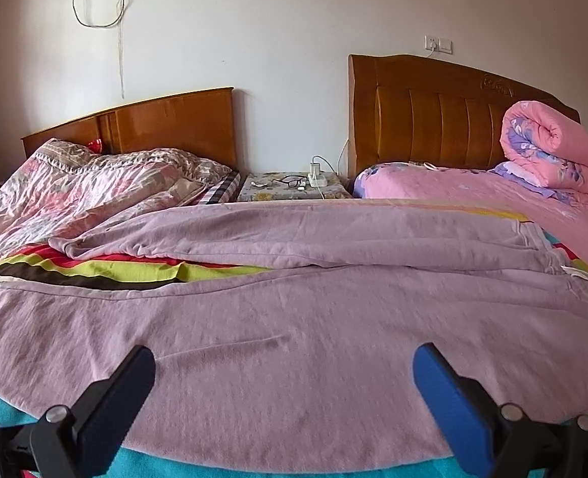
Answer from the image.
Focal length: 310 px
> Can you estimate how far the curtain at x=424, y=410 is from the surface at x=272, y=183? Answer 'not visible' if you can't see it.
not visible
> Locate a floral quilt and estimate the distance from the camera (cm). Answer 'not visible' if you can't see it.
x=49, y=201, 117.7 centimetres
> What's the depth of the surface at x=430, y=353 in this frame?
9.6 centimetres or so.
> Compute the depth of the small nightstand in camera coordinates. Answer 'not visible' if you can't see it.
It's 144.5 centimetres away.
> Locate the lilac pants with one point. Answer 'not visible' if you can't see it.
x=286, y=332
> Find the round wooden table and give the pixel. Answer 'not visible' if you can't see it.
not visible
